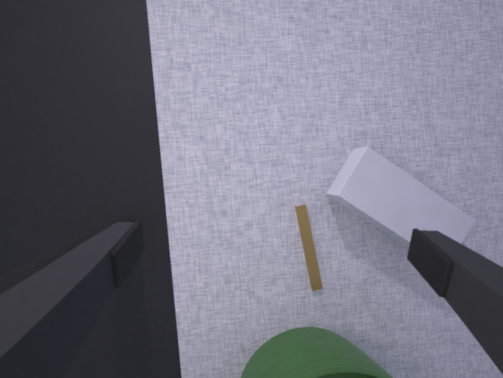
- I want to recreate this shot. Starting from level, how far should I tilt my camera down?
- 82 deg.
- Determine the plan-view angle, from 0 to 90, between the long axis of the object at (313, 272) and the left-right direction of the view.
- 78 deg.
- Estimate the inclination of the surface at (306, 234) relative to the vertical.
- 90 deg.
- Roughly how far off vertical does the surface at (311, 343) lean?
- 6 deg.
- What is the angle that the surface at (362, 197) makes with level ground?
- 0 deg.
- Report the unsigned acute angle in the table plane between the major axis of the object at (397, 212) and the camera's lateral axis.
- 32 deg.
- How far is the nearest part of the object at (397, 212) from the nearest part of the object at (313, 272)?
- 1.4 in.
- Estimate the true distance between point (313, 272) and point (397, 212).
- 5.7 in.
